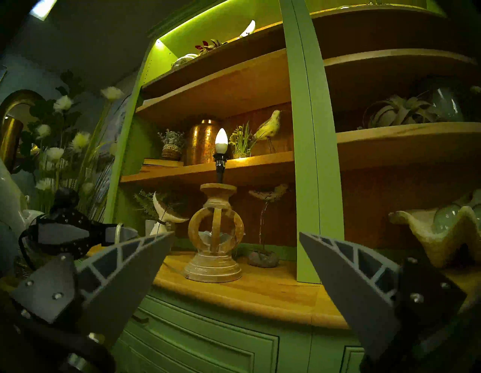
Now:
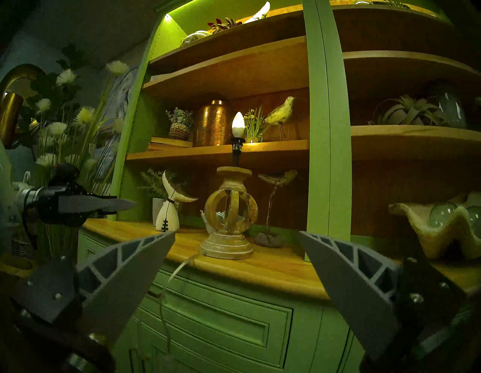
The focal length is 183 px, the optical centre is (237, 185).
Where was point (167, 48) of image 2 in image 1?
[158, 72]
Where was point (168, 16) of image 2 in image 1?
[159, 41]
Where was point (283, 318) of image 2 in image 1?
[269, 347]
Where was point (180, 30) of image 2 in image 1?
[172, 55]
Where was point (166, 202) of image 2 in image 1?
[157, 224]
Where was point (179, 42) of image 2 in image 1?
[169, 66]
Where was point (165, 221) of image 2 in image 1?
hidden
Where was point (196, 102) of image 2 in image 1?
[189, 124]
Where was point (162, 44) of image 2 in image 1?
[154, 69]
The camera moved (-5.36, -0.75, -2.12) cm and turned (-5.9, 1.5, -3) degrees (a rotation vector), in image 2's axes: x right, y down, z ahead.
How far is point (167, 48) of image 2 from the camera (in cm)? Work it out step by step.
In image 1: (158, 72)
Lens distortion: too large to triangulate
Depth ≈ 100.5 cm
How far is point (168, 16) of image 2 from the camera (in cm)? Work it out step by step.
In image 1: (159, 41)
Lens distortion: too large to triangulate
Depth ≈ 97.5 cm
